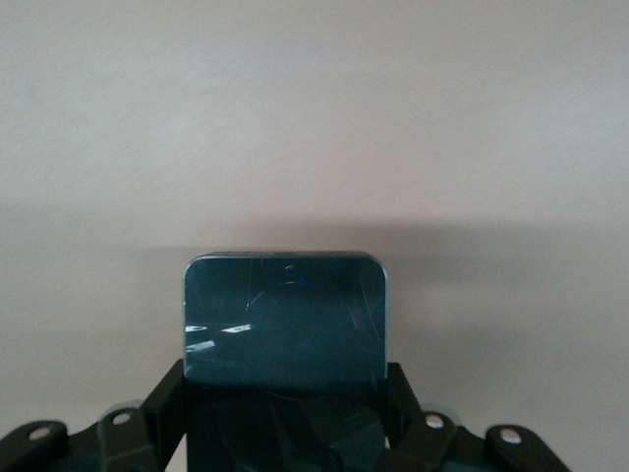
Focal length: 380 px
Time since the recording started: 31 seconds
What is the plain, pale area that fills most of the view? It is a plain, light-coloured flat surface, such as a wall or tabletop.
Range to the spot at 286,315? Measure in m. Round it. Answer in JSON. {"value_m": 0.14}
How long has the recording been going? The recording has been going for 31 seconds.
What's the distance to the surface at 560,298 from the camera position? Measure in m. Round it. Answer in JSON. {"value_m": 0.20}
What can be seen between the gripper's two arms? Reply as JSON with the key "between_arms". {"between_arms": "glossy dark panel"}
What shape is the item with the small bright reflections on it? Rectangular with rounded corners
